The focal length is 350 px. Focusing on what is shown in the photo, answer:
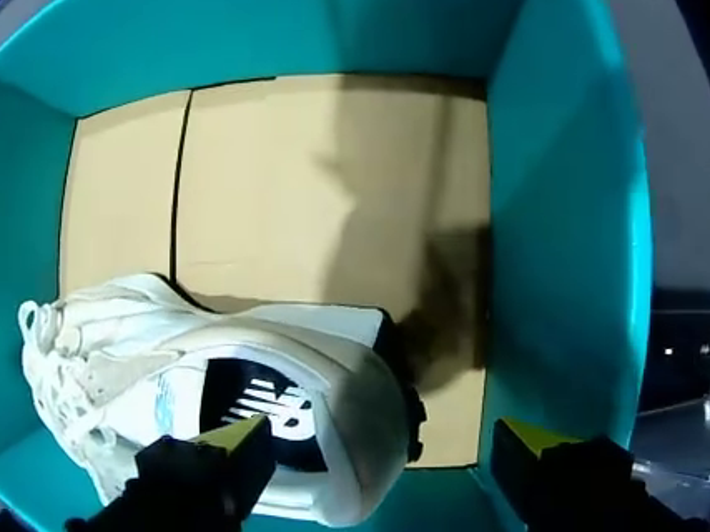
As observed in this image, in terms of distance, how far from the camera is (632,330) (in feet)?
0.24

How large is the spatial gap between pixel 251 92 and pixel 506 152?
0.18 metres

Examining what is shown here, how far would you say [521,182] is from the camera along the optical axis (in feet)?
0.52

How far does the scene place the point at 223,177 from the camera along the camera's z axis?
0.22 meters

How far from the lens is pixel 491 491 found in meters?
0.17

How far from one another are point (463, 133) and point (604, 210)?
0.463 ft

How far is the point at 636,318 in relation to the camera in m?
0.07

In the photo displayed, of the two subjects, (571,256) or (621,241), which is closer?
(621,241)

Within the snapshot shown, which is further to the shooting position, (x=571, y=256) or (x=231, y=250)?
(x=231, y=250)

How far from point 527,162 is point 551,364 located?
9.4 centimetres

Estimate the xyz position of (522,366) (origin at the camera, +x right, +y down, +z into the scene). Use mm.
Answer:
(80, 48, 150)

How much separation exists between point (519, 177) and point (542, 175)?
1.09 inches

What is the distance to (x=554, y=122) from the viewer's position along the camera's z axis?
0.388ft

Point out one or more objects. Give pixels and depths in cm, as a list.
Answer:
- shoe [197, 379]: 13.5 cm

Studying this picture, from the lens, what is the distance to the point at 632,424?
0.07 m

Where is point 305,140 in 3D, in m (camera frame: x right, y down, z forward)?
(-0.034, -0.082, 0.220)

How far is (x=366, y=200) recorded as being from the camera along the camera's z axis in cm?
21.5

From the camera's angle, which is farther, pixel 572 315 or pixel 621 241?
pixel 572 315
